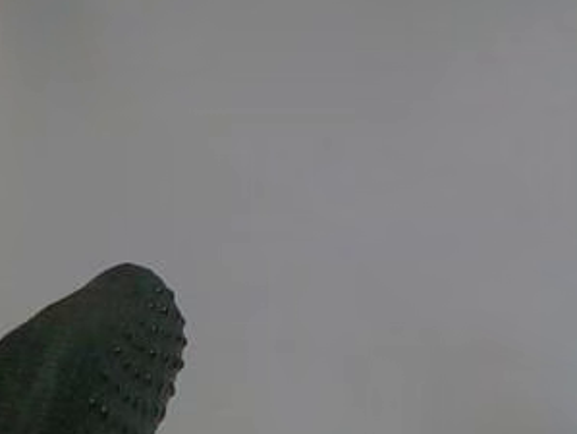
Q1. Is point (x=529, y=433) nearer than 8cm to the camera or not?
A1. no

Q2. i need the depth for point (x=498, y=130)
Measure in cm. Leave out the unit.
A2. 24.7

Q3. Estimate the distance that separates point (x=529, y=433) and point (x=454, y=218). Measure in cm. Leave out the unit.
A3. 7.3

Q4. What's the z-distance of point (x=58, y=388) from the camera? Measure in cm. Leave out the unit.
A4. 7.0

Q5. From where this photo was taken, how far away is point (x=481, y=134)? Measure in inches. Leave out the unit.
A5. 9.7

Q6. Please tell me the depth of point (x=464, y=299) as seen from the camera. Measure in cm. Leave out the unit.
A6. 18.2

